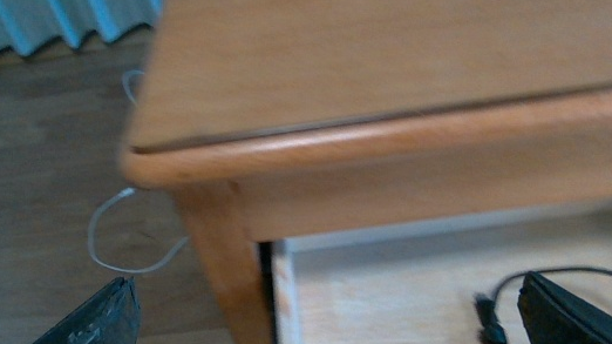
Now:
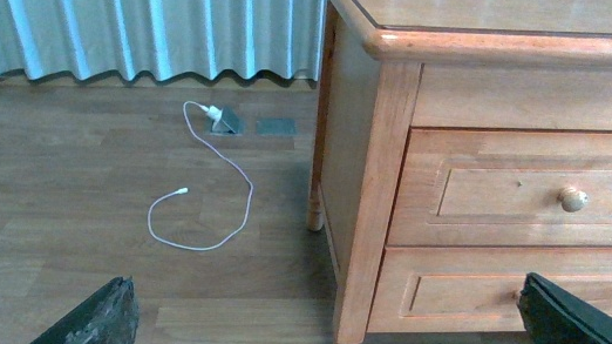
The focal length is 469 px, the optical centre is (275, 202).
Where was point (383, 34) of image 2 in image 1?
[142, 165]
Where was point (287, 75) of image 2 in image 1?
hidden
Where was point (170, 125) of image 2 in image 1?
[119, 99]
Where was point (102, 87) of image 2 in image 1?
[49, 59]
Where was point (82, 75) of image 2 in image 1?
[23, 50]
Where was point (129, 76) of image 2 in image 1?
[73, 43]
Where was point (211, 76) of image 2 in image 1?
hidden
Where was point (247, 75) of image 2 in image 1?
hidden
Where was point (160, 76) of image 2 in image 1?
[106, 36]
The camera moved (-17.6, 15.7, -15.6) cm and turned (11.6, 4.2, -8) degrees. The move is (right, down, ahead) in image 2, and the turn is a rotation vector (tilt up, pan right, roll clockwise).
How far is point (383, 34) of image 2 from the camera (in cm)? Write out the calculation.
Same point in image 1: (142, 165)
Lens distortion: small
With the camera's turn undone = (142, 165) rotated by (-11.6, -4.2, 8) degrees = (104, 239)
Parallax in x = 104 - 383 = -279 px
Pixels from centre = 104 - 275 = -171 px
Depth = (focal length × move right - pixels from centre × move ahead) / parallax = (469 × (-17.6) - (-171) × (-15.6)) / (-279) = (-8254.4 - 2667.6) / (-279) = -10922 / (-279) = 39.1 cm
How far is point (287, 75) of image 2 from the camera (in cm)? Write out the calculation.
Same point in image 1: hidden, so can't triangulate
Depth ≈ 174.1 cm
